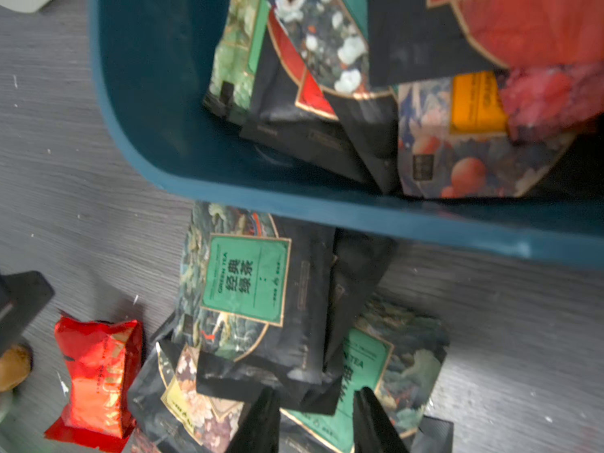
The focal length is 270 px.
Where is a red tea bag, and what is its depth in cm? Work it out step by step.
Position in the image: (101, 347)
Endpoints: (88, 446), (100, 322)
Size in the image = √((100 - 88)² + (446 - 322)²) = 125 px
Actual size ≈ 8.1 cm
Depth = focal length × actual size / size in the image = 270 × 8.1 / 125 = 17.5 cm
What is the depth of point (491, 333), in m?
0.116
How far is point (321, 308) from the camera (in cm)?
11.7
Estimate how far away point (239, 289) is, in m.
0.131
